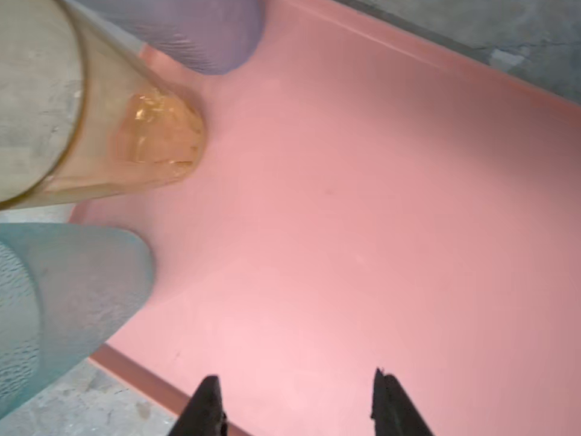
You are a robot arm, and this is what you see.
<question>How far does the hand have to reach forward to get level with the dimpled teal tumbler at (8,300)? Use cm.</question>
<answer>About 6.3 cm along the axis.</answer>
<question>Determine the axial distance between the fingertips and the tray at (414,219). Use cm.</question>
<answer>That'd be 15.7 cm.</answer>
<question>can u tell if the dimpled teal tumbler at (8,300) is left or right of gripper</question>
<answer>Hmm, left.</answer>
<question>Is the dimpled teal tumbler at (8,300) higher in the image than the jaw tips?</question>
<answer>Yes.</answer>
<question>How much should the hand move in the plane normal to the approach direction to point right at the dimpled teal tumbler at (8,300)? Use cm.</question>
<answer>Go 11.6 cm to the left and 3.3 cm down.</answer>
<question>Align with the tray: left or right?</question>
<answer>Hmm, right.</answer>
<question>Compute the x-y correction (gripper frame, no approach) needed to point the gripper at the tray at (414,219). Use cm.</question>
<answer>Aligning the claw with the tray at (414,219) in the gripper frame takes 7.9 cm to the right and 5.6 cm down.</answer>
